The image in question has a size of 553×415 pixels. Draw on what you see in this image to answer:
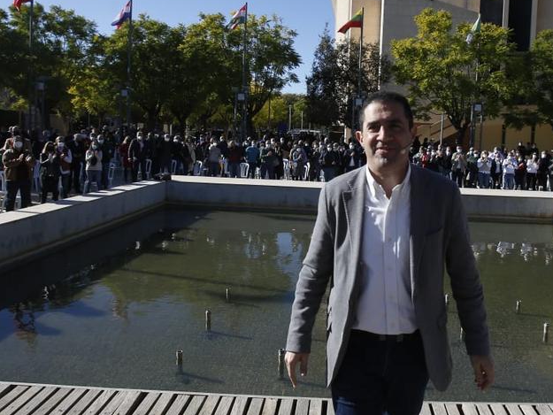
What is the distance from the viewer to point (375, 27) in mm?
49348

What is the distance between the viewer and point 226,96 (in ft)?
142

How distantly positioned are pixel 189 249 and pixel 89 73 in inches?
1418

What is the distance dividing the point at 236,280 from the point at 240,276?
243 mm

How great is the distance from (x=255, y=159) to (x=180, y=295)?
47.7 ft

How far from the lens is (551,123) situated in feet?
114

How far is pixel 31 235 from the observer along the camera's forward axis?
37.7 ft

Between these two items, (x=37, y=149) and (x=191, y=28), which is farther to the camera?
(x=191, y=28)

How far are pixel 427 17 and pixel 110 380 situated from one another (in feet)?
114

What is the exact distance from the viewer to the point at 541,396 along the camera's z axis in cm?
597

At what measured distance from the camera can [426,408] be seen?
173 inches

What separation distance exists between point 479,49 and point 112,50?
78.5 feet

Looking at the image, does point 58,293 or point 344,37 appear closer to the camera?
point 58,293

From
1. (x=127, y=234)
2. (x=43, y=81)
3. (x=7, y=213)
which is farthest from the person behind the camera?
(x=43, y=81)

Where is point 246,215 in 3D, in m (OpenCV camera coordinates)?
(-0.81, 0.21, 17.83)

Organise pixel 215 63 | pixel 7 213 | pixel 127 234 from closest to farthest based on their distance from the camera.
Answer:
pixel 7 213 < pixel 127 234 < pixel 215 63

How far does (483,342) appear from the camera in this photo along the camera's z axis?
2.60m

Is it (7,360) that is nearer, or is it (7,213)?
(7,360)

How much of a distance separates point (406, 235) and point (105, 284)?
830 cm

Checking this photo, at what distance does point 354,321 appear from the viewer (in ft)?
8.60

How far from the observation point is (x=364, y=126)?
262 centimetres

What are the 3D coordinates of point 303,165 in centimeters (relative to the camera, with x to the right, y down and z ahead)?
(102, -156, 2313)

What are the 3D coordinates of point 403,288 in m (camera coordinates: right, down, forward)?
(0.53, 0.34, 2.56)
